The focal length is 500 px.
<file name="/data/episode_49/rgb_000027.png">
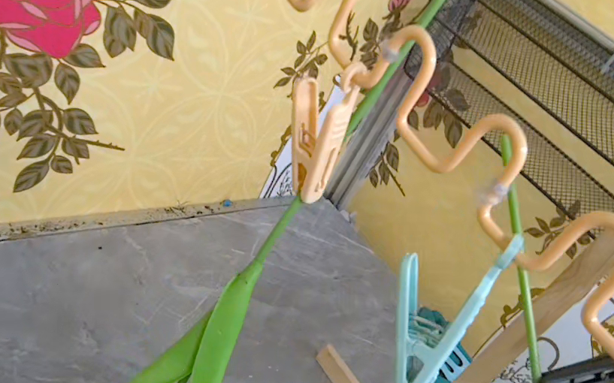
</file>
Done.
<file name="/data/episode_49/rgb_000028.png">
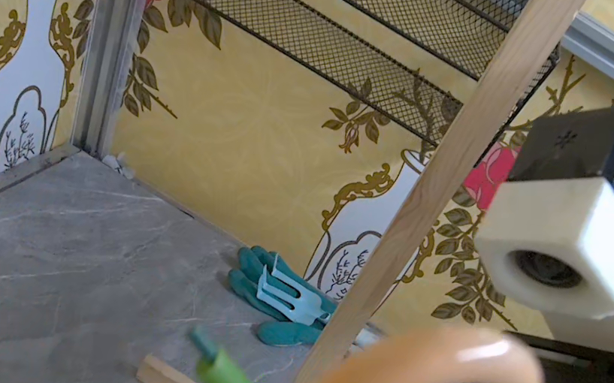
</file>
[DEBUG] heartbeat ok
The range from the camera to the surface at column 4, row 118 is 583 millimetres.
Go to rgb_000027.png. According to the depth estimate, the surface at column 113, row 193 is 616 millimetres from the camera.
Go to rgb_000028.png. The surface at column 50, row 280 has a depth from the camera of 498 millimetres.
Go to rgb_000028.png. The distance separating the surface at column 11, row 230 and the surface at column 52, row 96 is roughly 191 millimetres.
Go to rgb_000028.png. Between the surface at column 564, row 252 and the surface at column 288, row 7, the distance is 556 millimetres.
